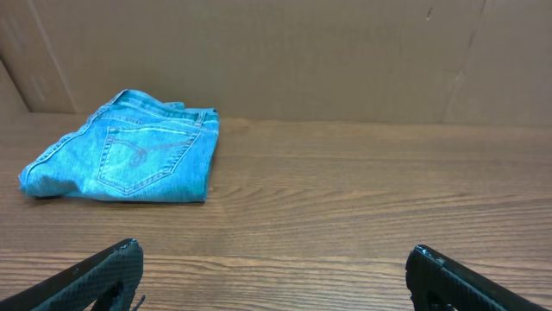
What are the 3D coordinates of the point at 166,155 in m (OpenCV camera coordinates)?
(-0.158, -0.002, 0.396)

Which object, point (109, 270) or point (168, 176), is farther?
point (168, 176)

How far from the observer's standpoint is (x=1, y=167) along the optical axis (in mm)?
437

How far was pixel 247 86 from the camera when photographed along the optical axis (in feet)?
1.92

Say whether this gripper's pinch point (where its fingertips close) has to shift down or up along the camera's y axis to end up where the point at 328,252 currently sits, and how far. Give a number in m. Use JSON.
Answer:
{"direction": "down", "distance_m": 0.072}

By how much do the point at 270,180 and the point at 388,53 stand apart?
35.4cm

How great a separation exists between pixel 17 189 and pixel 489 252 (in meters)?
0.61

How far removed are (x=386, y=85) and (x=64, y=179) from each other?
57.9 centimetres

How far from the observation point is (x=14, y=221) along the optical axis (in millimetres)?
336

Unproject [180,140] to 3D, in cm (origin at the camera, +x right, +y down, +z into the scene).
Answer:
(-15.0, -2.5, 43.4)

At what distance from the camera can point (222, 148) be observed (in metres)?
0.51

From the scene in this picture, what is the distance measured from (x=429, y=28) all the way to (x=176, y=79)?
50.7cm

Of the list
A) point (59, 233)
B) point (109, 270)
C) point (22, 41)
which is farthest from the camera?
point (22, 41)

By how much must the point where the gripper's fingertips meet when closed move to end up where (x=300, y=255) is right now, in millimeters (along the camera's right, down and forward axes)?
(26, 74, 209)

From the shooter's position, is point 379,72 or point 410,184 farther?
point 379,72

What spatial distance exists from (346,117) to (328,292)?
1.410ft

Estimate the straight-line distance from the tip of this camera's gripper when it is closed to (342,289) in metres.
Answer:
0.21

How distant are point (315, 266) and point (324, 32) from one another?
1.391ft

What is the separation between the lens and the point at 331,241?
0.32m

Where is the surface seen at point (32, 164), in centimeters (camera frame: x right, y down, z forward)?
(-32.3, 1.1, 36.5)

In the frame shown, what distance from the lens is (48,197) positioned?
37.6cm

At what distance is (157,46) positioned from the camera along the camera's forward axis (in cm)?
54.1

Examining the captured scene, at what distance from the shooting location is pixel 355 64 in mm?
560

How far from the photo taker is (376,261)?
29.9 centimetres

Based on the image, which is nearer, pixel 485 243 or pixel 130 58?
pixel 485 243

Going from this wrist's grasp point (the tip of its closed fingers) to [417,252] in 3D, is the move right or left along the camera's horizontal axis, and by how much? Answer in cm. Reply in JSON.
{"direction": "right", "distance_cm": 4.7}

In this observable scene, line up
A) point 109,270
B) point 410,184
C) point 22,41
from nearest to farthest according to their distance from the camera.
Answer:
point 109,270 → point 410,184 → point 22,41
